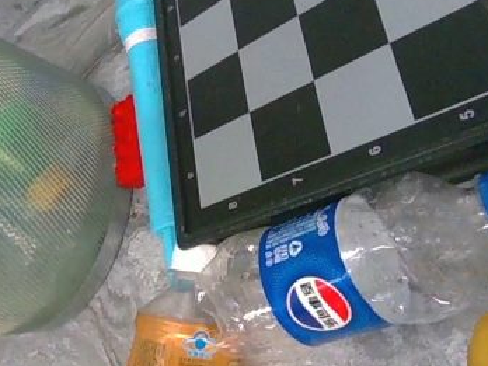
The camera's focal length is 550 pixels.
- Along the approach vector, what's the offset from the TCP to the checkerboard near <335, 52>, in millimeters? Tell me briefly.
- The approach depth from the fingertips to the checkerboard near <335, 52> is about 185 millimeters.
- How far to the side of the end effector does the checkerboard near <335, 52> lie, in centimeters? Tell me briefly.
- Relative to the jaws, the side-to-side position of the checkerboard near <335, 52> is 7 centimeters right.
